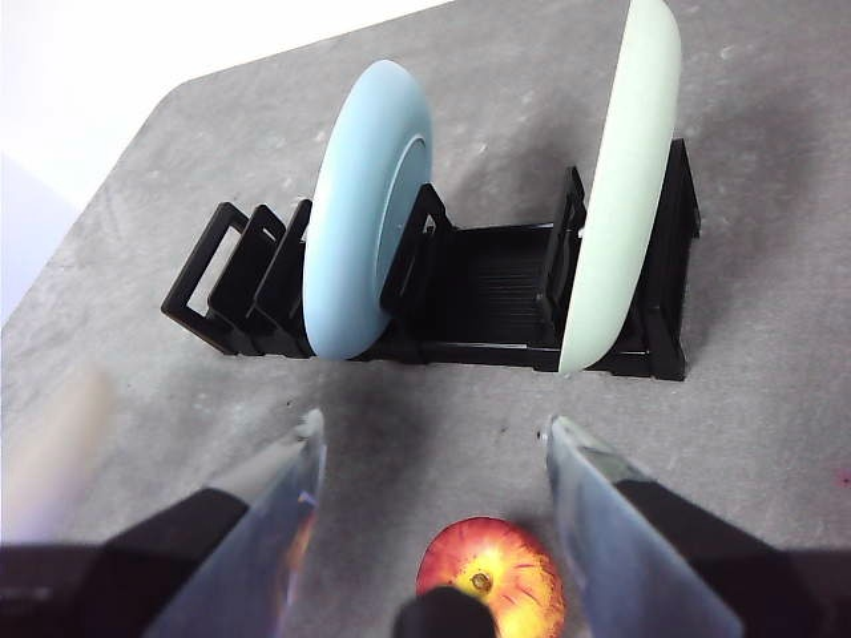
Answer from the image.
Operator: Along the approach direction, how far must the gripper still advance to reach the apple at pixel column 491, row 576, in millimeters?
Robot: Still 106 millimeters.
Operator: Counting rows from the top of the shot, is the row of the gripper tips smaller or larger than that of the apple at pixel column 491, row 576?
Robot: The row number is smaller for the gripper tips.
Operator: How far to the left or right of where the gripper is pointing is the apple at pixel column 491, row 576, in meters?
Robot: 0.027 meters right, roughly.
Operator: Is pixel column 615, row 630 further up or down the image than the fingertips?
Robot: Pixel column 615, row 630 is further down in the image.
